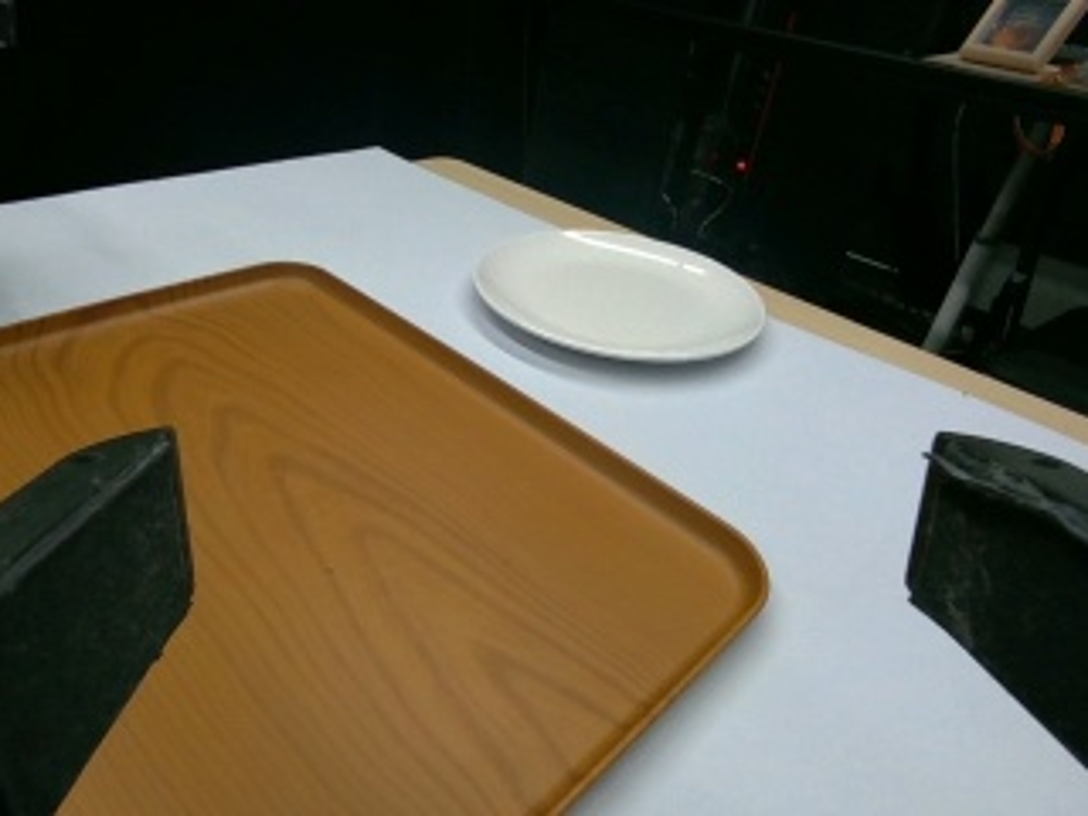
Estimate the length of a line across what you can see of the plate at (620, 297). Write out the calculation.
Physical size ~ 19.7 cm
Edges: (481, 295), (756, 295)
Size in pixels = 756 - 481 = 275 px
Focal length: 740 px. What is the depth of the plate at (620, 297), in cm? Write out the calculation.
Distance = focal length * physical size / size in pixels = 740 * 19.7 / 275 = 53.0 cm
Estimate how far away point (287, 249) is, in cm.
55.5
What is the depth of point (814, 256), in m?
2.037
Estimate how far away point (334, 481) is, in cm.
33.9
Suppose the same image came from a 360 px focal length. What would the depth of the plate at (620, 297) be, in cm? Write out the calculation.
Distance = focal length * physical size / size in pixels = 360 * 19.7 / 275 = 25.8 cm
